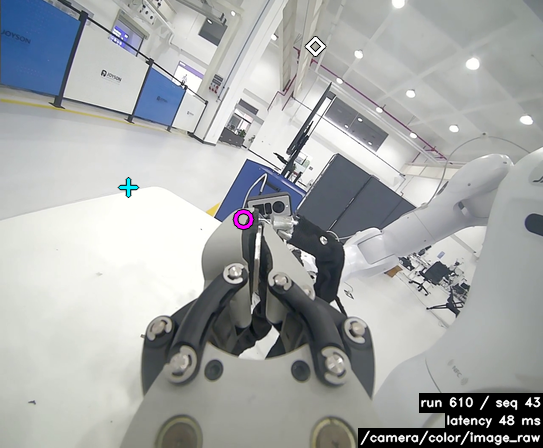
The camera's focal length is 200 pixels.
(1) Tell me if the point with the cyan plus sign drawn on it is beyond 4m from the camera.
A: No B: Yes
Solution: A: No
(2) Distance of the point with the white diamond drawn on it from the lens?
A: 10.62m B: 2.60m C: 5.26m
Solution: C: 5.26m
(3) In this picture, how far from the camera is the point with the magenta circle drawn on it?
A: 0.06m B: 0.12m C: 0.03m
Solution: B: 0.12m
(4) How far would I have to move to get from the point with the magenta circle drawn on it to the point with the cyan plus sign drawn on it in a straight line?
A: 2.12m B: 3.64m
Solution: A: 2.12m
